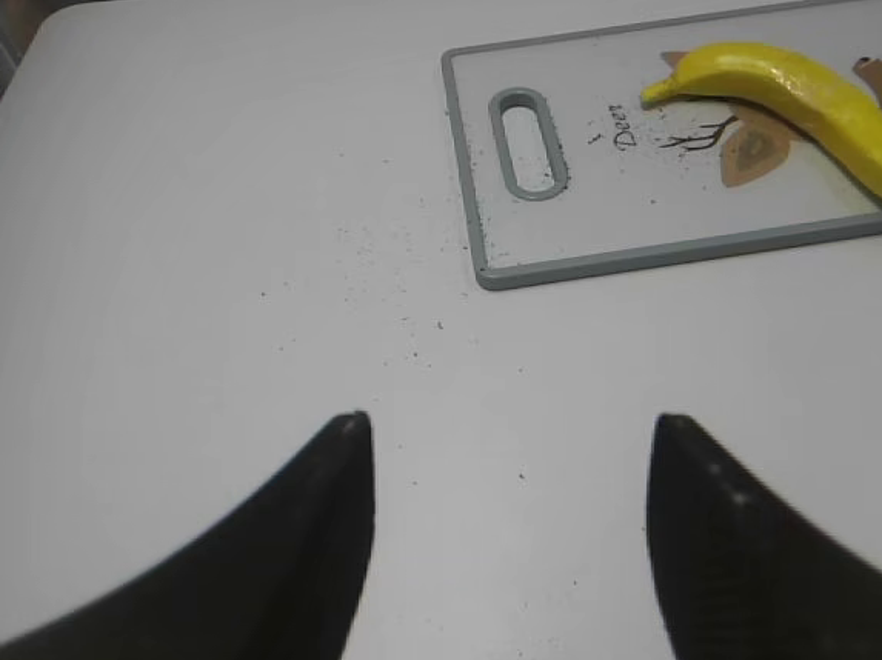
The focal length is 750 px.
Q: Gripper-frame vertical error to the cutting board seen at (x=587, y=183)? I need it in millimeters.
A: Down 42 mm.
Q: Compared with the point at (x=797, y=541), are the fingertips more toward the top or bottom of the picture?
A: Top.
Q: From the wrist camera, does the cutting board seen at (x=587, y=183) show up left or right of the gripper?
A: Right.
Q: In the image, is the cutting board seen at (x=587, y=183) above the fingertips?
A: Yes.
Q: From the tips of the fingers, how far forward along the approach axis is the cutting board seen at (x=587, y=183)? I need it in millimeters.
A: 357 mm.
